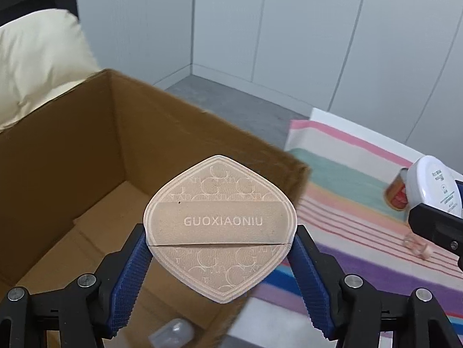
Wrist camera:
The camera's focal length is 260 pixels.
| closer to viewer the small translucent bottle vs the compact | the compact |
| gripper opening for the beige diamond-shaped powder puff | 6 centimetres |
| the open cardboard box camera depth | 26 centimetres |
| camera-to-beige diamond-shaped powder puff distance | 11 centimetres |
